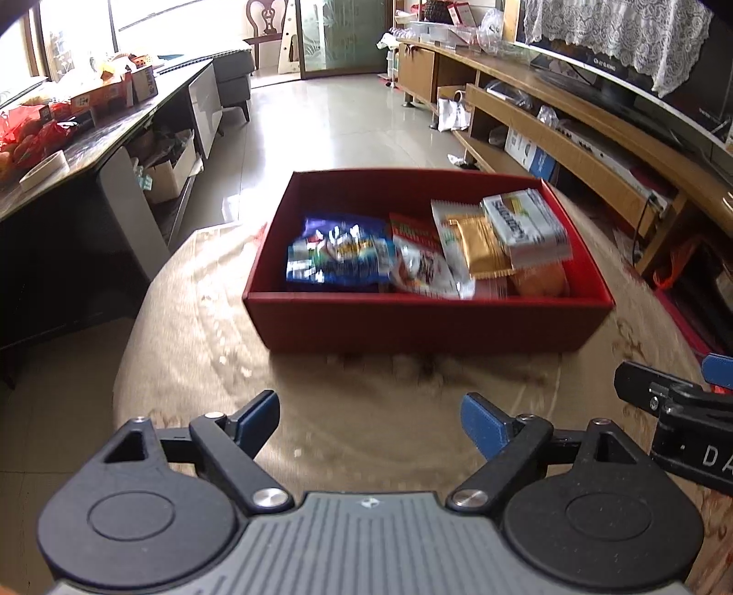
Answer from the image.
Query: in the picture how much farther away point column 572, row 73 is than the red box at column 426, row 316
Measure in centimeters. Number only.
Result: 50.1
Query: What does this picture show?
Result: A black two-fingered gripper faces a dark red box of assorted packets on a cloth-covered table in a room with a tiled floor and long wooden furniture.
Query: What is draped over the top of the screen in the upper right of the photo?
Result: A lace cloth
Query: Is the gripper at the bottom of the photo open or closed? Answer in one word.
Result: Open
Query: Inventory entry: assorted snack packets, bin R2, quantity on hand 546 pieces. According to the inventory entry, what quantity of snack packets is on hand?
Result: The quantity on hand is 546 pieces.
